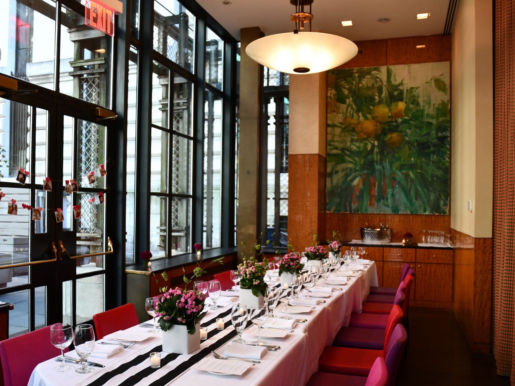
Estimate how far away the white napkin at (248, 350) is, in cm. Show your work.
Endpoints: (225, 348), (265, 354)
Real span ≈ 21.7 cm
Span in pixels = sqrt((265 - 225)^2 + (354 - 348)^2) = 40 px
Focal length ≈ 480 px
Depth = focal length * real span / span in pixels = 480 * 21.7 / 40 = 260.4 cm
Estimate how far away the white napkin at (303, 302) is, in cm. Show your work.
Endpoints: (290, 301), (319, 303)
Real span ≈ 24.8 cm
Span in pixels = sqrt((319 - 290)^2 + (303 - 301)^2) = 29 px
Depth = focal length * real span / span in pixels = 480 * 24.8 / 29 = 410.5 cm
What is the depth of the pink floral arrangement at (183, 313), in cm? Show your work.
Endpoints: (155, 311), (205, 312)
Real span ≈ 26.7 cm
Span in pixels = sqrt((205 - 155)^2 + (312 - 311)^2) = 50 px
Depth = focal length * real span / span in pixels = 480 * 26.7 / 50 = 256.3 cm
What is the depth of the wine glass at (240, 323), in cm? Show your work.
Endpoints: (241, 304), (236, 342)
Real span ≈ 22.1 cm
Span in pixels = sqrt((241 - 236)^2 + (342 - 304)^2) = 38 px
Depth = focal length * real span / span in pixels = 480 * 22.1 / 38 = 279.2 cm
